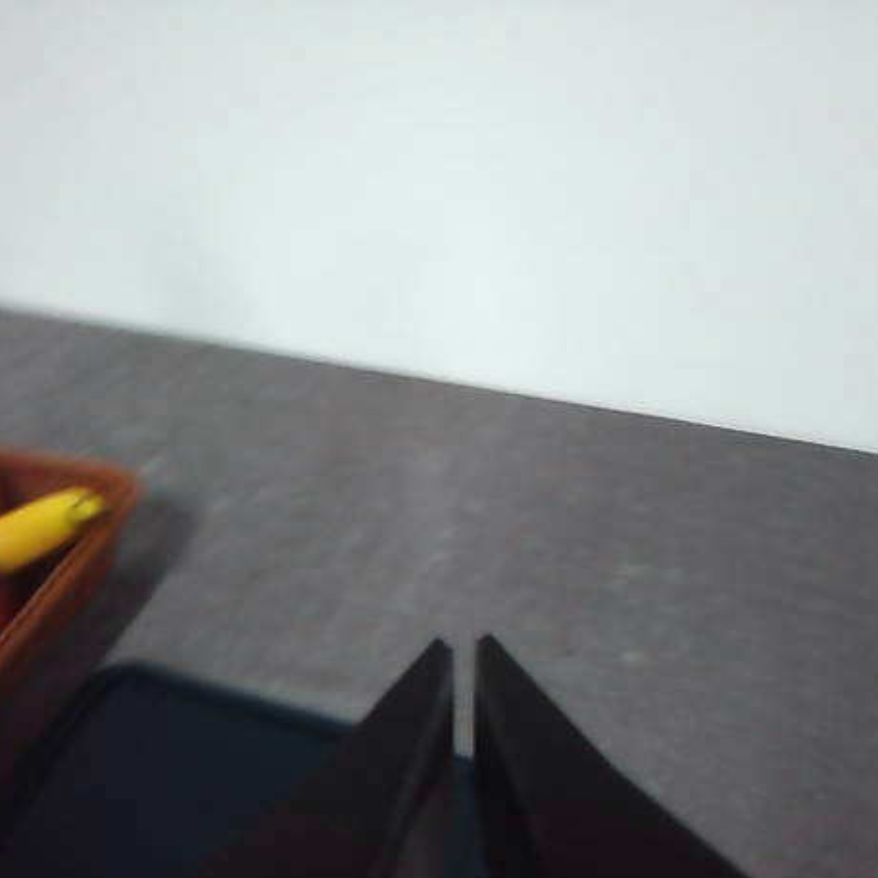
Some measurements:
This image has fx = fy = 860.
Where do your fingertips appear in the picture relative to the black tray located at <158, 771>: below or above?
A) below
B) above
B)
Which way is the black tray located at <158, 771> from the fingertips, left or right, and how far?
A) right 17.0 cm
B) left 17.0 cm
B)
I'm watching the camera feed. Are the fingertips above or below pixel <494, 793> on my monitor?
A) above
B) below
A)
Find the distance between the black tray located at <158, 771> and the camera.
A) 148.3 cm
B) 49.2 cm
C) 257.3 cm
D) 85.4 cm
B)
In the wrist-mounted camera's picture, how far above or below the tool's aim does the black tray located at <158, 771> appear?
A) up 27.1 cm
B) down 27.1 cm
B)
